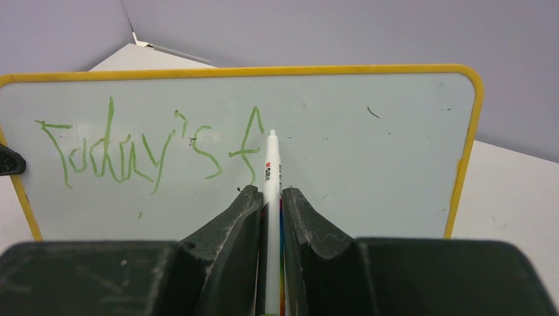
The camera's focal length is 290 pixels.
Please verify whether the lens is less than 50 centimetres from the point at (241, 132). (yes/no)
Yes
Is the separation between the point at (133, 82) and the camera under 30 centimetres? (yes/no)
Yes
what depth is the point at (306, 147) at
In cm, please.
Relative to the camera, the point at (306, 147) sits at a depth of 21.6 centimetres.
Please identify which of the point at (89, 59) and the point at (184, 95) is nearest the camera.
Between the point at (89, 59) and the point at (184, 95), the one closer to the camera is the point at (184, 95).
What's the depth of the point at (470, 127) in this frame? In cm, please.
The point at (470, 127) lies at roughly 21.2 centimetres from the camera.
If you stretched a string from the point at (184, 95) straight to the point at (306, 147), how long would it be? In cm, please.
The real-world distance between the point at (184, 95) and the point at (306, 147) is approximately 9.5 centimetres.
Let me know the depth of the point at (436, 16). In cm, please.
The z-distance from the camera to the point at (436, 16) is 42.7 centimetres.
